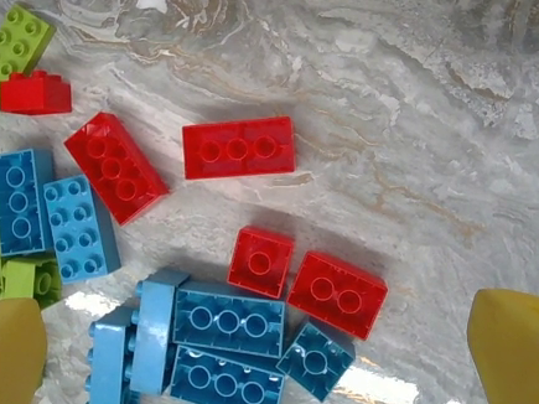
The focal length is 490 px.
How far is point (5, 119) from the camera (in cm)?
33.1
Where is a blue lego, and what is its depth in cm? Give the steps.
Pixel: (217, 316)
Endpoints: (174, 310), (282, 326)
Size in the image = sqrt((282 - 174)^2 + (326 - 310)^2) = 109 px
Physical size: about 6.3 cm
Depth = focal length * physical size / size in the image = 490 * 6.3 / 109 = 28.3 cm
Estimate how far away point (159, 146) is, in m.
0.311
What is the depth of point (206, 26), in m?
0.309
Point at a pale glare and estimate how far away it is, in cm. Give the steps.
Pixel: (96, 304)
Endpoints: (68, 296), (112, 309)
Size in the image = sqrt((112 - 68)^2 + (309 - 296)^2) = 46 px
Physical size: about 3.1 cm
Depth = focal length * physical size / size in the image = 490 * 3.1 / 46 = 33.0 cm
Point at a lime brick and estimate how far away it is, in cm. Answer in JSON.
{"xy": [21, 40], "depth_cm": 32.2}
